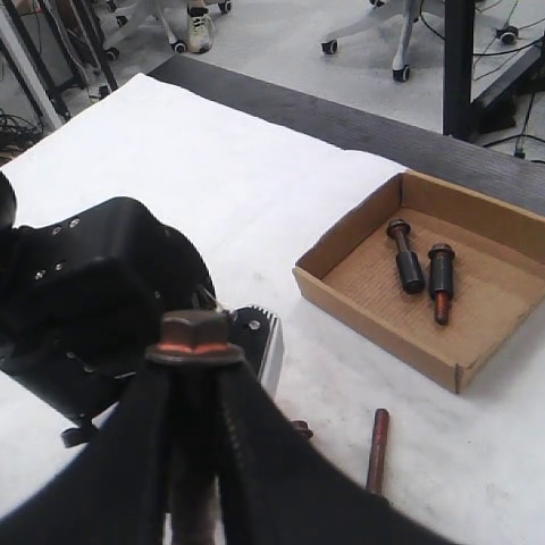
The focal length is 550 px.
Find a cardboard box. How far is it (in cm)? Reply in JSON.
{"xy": [371, 324], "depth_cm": 43.0}
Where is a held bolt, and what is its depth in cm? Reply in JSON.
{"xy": [193, 335], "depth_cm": 10.7}
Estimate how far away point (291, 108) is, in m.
0.712
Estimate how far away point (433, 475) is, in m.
0.373
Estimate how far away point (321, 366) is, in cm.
45.1
